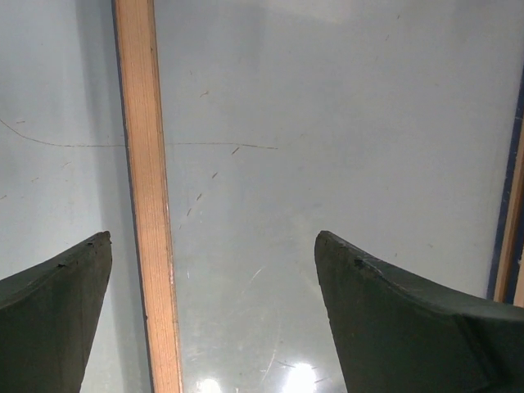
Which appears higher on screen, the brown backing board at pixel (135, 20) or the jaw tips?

The brown backing board at pixel (135, 20) is higher in the 2D image.

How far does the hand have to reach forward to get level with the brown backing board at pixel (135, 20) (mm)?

97 millimetres more.

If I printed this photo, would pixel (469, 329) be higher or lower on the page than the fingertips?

Pixel (469, 329) is lower in the photo.

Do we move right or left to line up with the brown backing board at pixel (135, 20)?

From what I can see, left.

